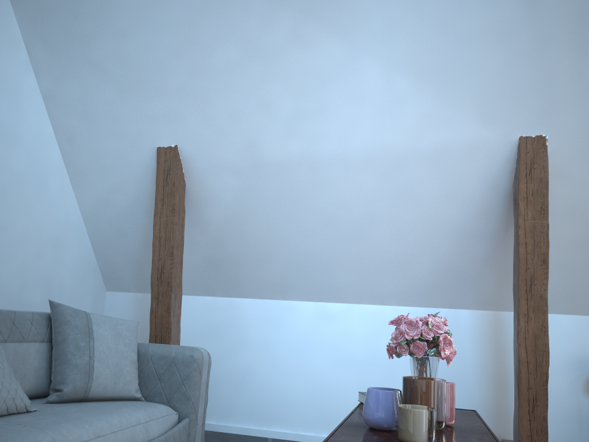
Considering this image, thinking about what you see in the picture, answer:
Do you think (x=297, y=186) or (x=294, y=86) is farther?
(x=297, y=186)

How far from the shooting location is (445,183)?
305 cm

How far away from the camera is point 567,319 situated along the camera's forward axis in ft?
10.8

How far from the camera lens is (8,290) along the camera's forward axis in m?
3.13

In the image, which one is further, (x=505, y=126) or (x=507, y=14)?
(x=505, y=126)

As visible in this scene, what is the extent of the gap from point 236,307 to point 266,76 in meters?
1.73

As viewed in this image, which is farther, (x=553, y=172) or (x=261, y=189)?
(x=261, y=189)

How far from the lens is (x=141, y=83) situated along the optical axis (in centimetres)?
318

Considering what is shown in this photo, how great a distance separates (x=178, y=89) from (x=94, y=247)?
1.51 metres

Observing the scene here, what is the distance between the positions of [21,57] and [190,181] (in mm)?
1292

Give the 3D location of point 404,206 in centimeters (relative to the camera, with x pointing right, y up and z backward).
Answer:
(68, 9, -318)

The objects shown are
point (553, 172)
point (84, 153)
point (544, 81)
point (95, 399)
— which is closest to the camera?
point (95, 399)

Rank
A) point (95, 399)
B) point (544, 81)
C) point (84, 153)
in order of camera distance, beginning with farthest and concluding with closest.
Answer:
point (84, 153) → point (544, 81) → point (95, 399)

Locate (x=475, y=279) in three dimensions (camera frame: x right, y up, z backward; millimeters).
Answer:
(1176, -383, -3316)

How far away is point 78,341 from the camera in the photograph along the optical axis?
2.49 metres

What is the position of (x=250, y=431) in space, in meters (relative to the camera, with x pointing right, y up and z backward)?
(-0.31, -1.48, -3.59)

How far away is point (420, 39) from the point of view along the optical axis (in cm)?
271

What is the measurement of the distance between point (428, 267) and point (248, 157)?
137cm

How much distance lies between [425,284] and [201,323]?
168 centimetres

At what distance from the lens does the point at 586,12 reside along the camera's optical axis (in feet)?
8.15

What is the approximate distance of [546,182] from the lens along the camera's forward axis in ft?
9.12

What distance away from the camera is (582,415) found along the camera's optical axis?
3146mm

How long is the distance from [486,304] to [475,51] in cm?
164
